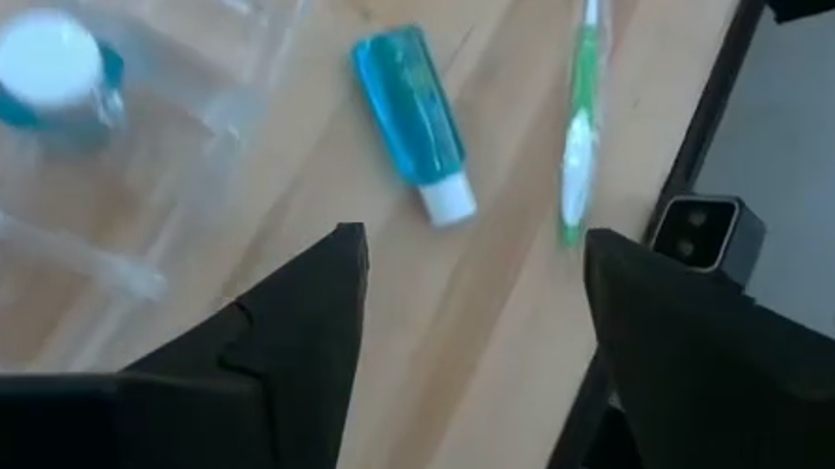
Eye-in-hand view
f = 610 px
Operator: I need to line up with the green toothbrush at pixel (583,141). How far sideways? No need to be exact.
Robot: Right 7 centimetres.
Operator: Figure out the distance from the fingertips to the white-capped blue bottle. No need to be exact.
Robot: 12 centimetres.
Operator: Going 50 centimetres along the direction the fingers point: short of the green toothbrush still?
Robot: No.
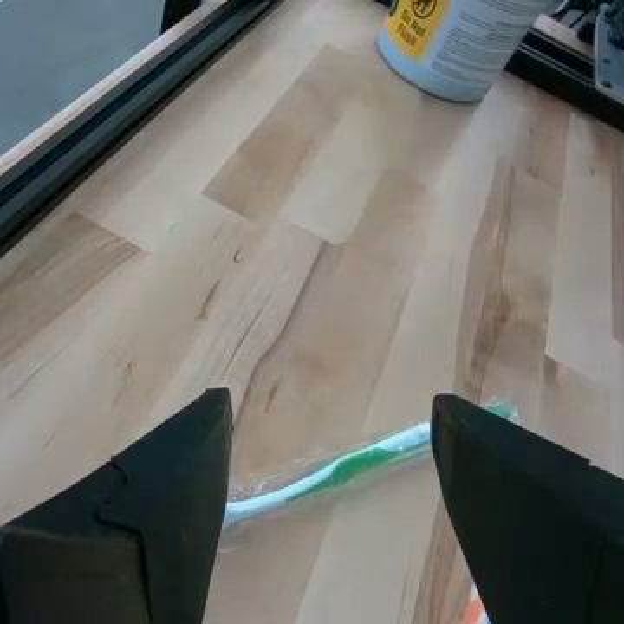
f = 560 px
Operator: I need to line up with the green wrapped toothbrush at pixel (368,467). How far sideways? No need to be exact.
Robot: Right 3 centimetres.
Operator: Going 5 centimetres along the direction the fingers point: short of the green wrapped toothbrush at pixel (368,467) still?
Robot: Yes.
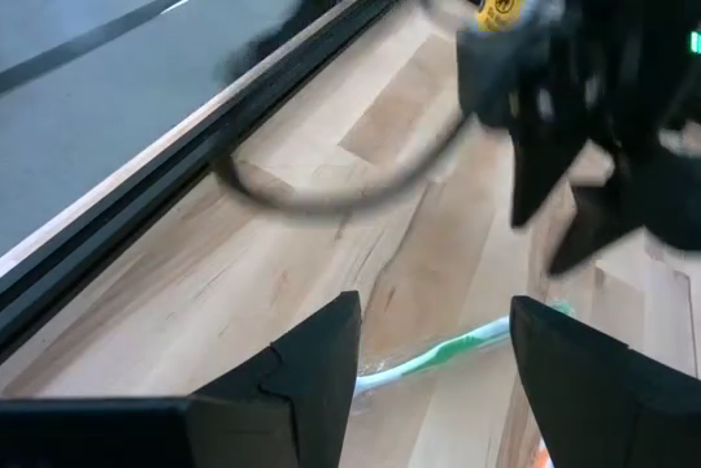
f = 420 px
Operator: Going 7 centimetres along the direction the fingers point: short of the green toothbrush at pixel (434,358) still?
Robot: Yes.
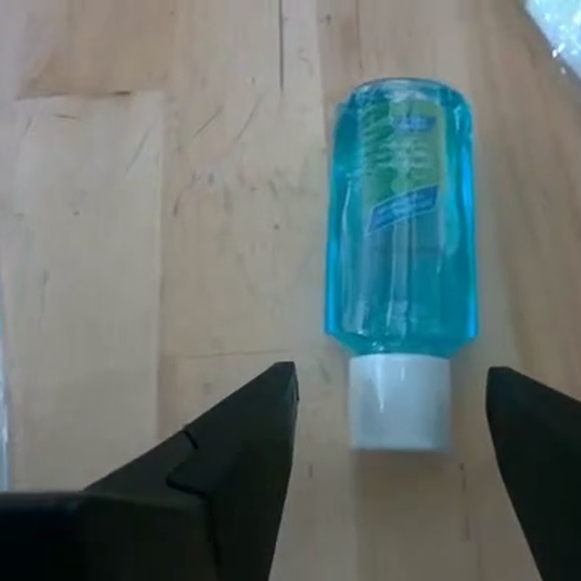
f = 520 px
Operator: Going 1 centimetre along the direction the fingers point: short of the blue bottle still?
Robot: Yes.
